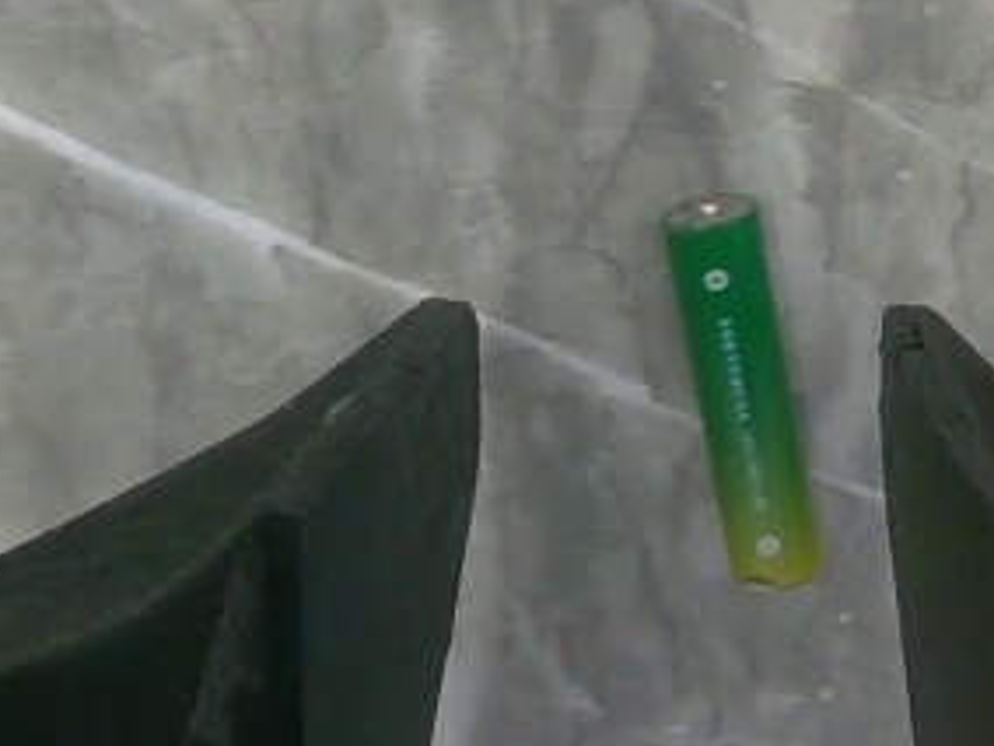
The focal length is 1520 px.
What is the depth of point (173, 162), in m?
0.156
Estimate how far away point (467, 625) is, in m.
0.173
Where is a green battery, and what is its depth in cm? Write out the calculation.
Location: (715, 222)
Edges: (705, 196), (781, 588)
Size in the image = √((781 - 705)² + (588 - 196)²) = 399 px
Actual size ≈ 4.4 cm
Depth = focal length × actual size / size in the image = 1520 × 4.4 / 399 = 16.8 cm
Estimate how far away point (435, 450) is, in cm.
13.0
